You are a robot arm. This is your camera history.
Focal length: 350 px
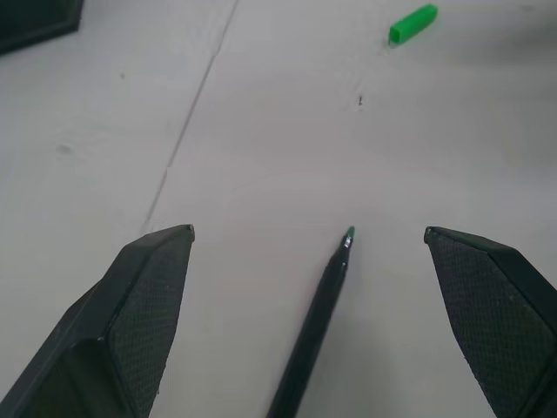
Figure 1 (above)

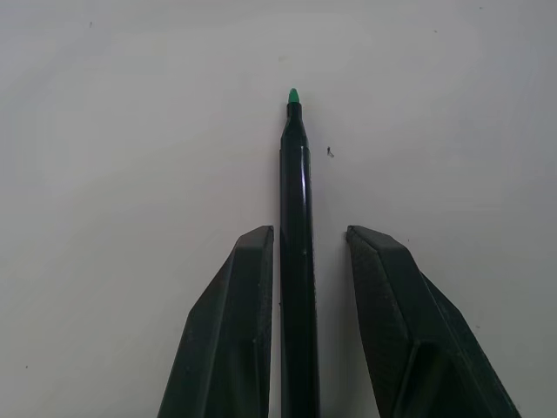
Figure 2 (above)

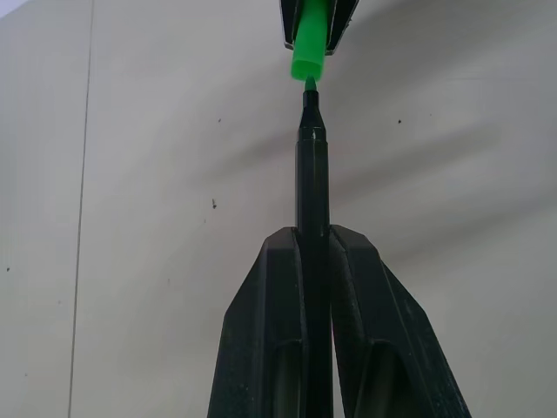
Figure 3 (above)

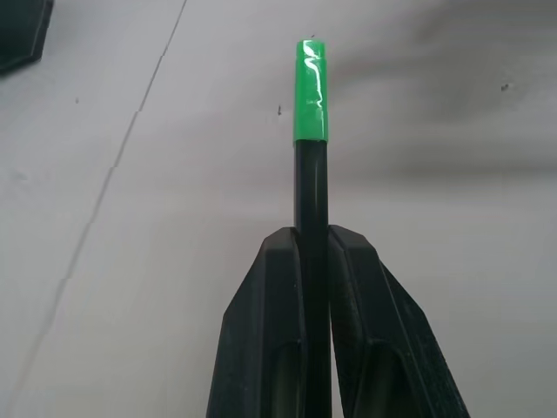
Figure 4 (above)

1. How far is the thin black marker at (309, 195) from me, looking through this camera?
approximately 9.2 cm
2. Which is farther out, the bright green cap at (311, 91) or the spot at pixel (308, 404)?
the bright green cap at (311, 91)
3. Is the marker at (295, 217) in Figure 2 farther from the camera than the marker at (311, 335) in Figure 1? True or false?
false
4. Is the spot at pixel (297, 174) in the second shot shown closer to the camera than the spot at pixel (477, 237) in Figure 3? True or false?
true
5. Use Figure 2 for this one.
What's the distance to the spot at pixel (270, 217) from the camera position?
approximately 10.9 cm
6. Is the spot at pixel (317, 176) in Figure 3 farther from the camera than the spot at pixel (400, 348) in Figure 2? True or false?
true
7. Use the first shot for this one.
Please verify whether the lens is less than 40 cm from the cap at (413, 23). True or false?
true
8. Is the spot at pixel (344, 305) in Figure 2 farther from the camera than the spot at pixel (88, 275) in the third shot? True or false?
false
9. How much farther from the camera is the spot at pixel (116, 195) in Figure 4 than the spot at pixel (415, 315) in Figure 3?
18.3 cm
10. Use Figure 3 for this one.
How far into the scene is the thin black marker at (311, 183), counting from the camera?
approximately 9.6 cm
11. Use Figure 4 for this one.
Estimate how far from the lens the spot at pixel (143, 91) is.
approximately 29.6 cm
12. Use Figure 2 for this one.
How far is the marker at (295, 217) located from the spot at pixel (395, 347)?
approximately 4.3 cm
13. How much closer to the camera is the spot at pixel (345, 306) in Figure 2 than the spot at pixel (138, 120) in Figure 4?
18.1 cm
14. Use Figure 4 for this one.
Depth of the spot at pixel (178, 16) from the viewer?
approximately 33.2 cm
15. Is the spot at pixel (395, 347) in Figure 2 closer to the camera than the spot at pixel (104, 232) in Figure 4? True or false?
true
